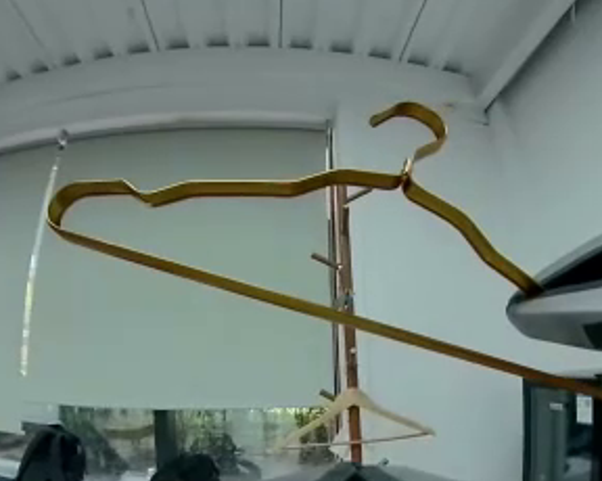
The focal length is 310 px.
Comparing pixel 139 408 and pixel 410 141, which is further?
pixel 410 141

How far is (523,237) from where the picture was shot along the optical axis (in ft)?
5.112

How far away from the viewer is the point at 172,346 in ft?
4.881

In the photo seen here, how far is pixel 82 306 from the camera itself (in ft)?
5.037

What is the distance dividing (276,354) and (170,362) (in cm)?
53.9

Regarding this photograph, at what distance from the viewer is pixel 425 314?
141.2cm

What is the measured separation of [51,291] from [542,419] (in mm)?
2446

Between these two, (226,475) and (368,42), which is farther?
(368,42)

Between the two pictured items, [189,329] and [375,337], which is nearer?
[375,337]

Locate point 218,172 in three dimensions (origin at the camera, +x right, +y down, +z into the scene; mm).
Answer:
(-474, -396, 1850)

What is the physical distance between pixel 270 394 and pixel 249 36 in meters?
1.964

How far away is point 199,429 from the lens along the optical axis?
1487 millimetres

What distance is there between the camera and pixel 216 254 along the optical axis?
1.676 m

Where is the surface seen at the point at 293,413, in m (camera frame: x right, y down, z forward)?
(-0.058, 0.917, 1.528)

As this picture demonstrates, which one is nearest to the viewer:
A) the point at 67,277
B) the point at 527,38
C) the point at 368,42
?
the point at 527,38

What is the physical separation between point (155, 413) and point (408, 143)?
201.5 centimetres

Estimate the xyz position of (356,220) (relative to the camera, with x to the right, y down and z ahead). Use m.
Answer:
(0.271, -0.102, 1.559)

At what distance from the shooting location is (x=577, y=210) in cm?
119.0

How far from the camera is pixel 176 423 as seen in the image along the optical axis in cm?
148.7

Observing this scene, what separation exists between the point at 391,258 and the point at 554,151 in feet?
3.450

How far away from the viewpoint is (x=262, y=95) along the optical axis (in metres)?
1.857

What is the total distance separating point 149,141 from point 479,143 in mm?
2030

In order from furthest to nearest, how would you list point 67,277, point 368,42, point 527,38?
point 368,42, point 67,277, point 527,38
